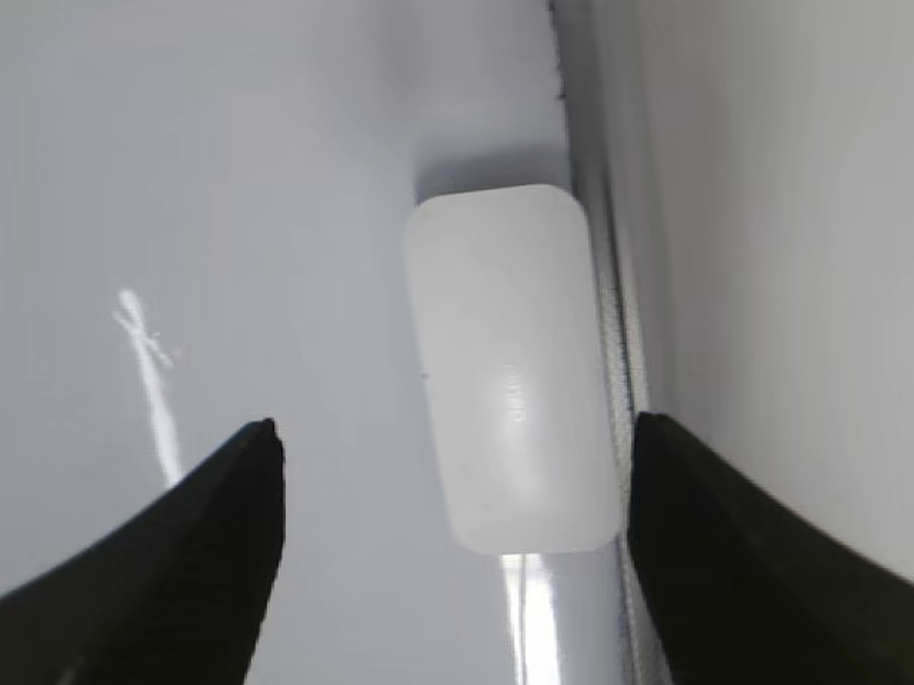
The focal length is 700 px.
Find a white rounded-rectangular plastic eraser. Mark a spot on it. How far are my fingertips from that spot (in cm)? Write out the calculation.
Where the fingertips would meet: at (453, 463), depth ≈ 12.1 cm
White rounded-rectangular plastic eraser: at (500, 264), depth ≈ 24.5 cm
Ahead = object depth − fingertip depth = 24.5 − 12.1 = 12.4 cm
Right of the fingertips ≈ 1.5 cm
Down from the fingertips ≈ -4.4 cm
Total distance = √(ahead² + right² + down²) = √(12.4² + 1.5² + (-4.4)²) = 13.2 cm
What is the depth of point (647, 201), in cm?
25.1
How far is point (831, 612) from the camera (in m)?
0.068
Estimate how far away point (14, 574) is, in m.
0.327
